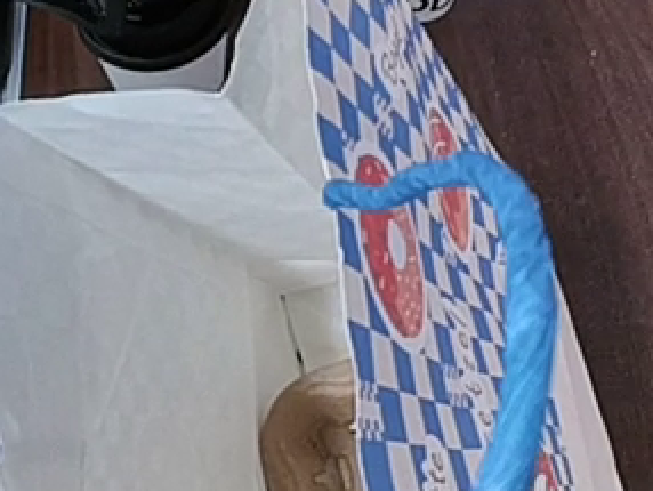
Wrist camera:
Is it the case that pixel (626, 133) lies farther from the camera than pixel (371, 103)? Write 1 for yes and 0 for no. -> 1
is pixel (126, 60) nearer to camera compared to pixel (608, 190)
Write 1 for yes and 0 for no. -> 1
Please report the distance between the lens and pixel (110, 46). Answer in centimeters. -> 38.3 centimeters.
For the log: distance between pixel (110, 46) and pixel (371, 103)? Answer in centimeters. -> 24.5 centimeters.
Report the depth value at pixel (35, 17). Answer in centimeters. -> 52.0 centimeters.
